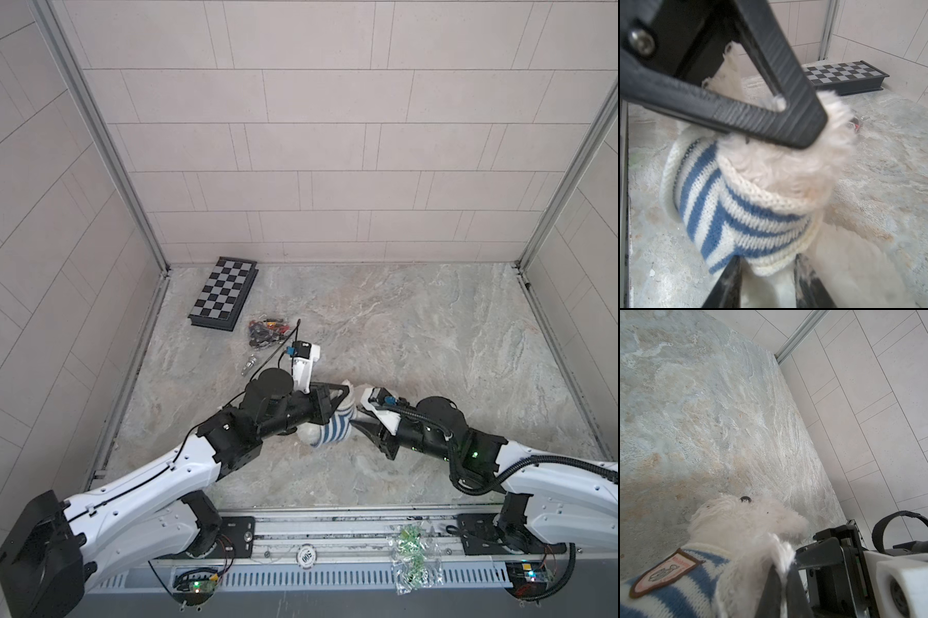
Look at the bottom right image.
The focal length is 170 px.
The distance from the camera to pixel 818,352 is 70.1 centimeters.
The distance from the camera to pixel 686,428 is 31.6 centimeters.
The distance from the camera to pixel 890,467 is 59.5 centimeters.
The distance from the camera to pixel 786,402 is 65.0 centimeters.
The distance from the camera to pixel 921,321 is 51.1 centimeters.
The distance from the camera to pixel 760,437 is 45.6 centimeters.
